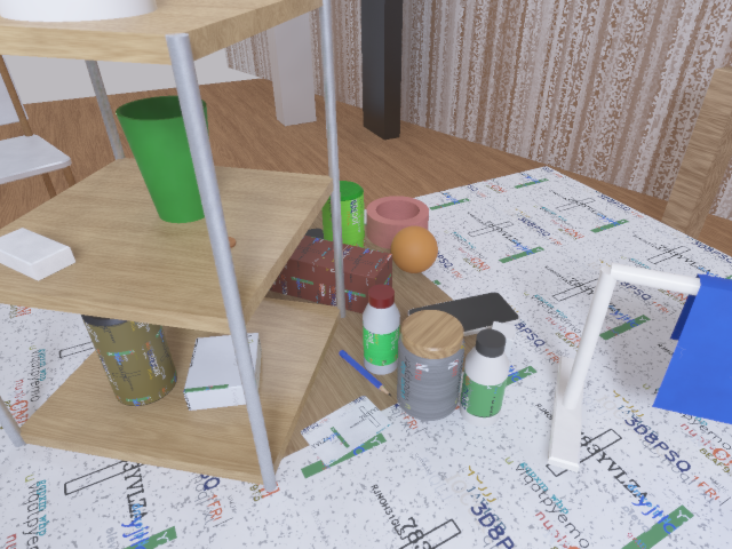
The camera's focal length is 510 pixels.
Tell me the distance from the viewpoint to the can @ (133, 358). Answer in centimeters. 53.3 cm.
Assess if the ball @ (414, 249) is at a larger distance from the camera than the jar @ (430, 365). (yes/no) Yes.
What depth does the camera see the surface at (703, 352) at, in centimeters? 45.2 cm.
